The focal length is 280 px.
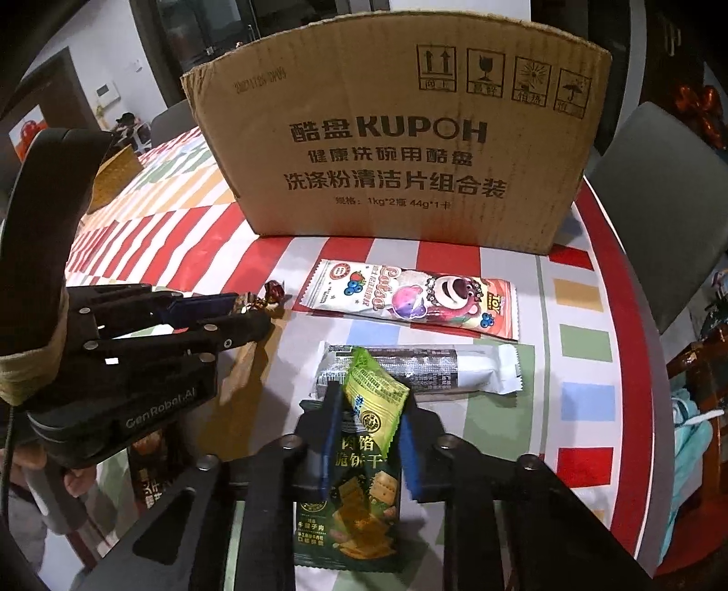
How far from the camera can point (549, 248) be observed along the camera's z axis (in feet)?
0.534

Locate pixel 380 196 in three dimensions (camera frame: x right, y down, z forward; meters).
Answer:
(0.007, -0.071, 0.162)

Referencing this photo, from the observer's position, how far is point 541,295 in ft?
0.510

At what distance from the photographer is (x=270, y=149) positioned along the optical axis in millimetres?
140

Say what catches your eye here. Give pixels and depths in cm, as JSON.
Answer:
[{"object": "cardboard box", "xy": [401, 137], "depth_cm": 12.2}, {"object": "green cracker pack", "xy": [364, 455], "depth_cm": 11.2}]

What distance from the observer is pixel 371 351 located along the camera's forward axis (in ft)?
0.454

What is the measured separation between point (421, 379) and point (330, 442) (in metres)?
0.059

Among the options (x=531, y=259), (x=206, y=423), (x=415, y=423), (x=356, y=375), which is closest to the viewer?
(x=415, y=423)

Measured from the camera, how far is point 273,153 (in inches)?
5.60

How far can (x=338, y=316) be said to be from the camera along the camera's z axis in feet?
0.550

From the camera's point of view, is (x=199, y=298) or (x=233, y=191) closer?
(x=199, y=298)

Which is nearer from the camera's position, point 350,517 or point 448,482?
point 448,482

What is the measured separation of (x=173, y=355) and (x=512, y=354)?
0.525 feet

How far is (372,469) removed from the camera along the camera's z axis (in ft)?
0.359

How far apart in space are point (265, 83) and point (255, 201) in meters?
0.093

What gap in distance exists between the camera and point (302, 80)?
0.099 metres

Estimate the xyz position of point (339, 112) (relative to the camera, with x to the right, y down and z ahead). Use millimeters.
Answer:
(-14, -101, 114)

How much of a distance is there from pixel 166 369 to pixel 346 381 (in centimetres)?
7.8
